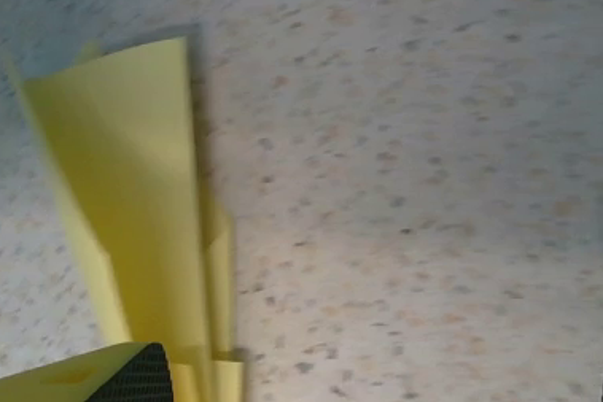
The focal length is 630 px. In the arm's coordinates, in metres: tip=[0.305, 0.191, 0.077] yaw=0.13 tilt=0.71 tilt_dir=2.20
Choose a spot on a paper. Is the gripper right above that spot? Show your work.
Paper: pixel (148, 234)
Where the gripper would land: (493, 320)
Gap right in the image ≈ -0.105 m
Gap up in the image ≈ 0.023 m
Image right, in the arm's axes = (cos(yaw), sin(yaw)) = (cos(0.13), sin(0.13)) = (0.992, 0.130)
Image up, in the arm's axes = (-sin(yaw), cos(yaw)) = (-0.130, 0.992)
Move = gap right × image right + gap up × image up = -0.105 × (0.992, 0.130) + 0.023 × (-0.130, 0.992) = (-0.107, 0.009) m
New position = tip + move = (0.305, 0.191) + (-0.107, 0.009) = (0.198, 0.200) m
Distance to move = √((-0.107)² + 0.009²) = 0.107 m
Lined up (within 0.02 m)? 0.107 ≥ 0.02, so no
